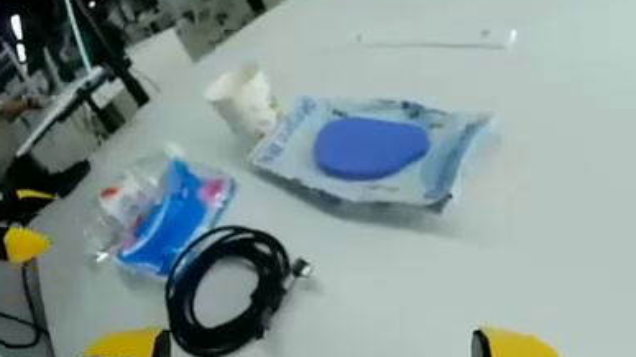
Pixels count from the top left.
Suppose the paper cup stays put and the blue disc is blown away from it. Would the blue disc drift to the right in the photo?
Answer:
Yes
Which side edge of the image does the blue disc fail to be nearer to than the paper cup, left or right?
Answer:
Left
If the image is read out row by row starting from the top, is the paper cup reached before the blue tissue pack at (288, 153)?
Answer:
Yes
